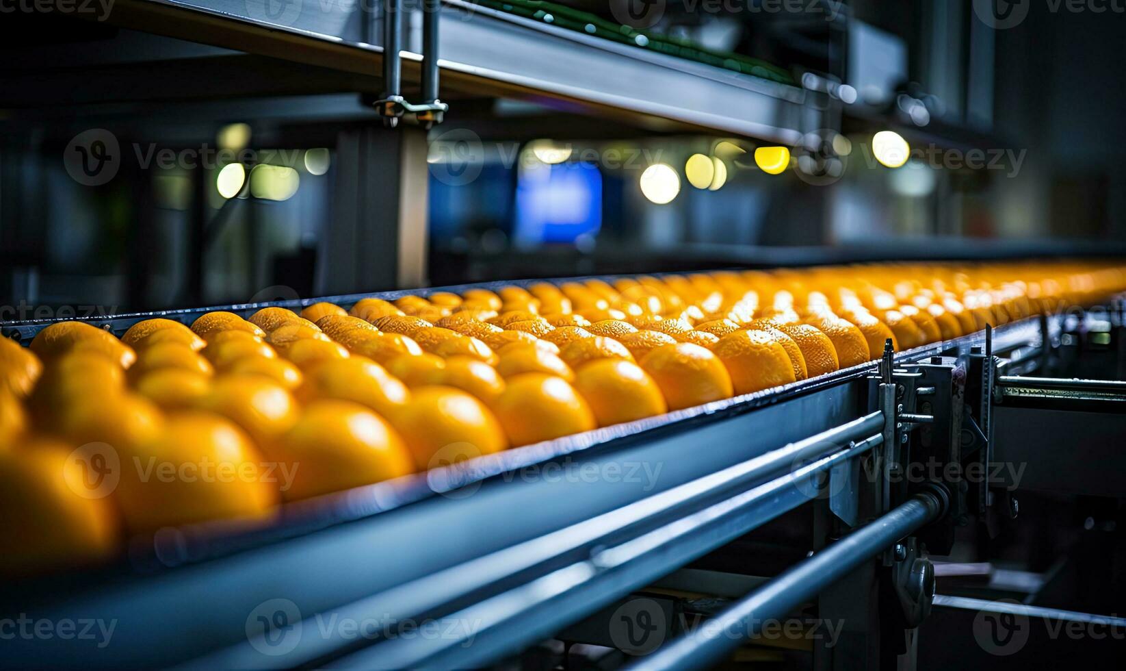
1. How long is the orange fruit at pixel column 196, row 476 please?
85 millimetres
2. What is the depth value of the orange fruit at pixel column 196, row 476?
681 millimetres
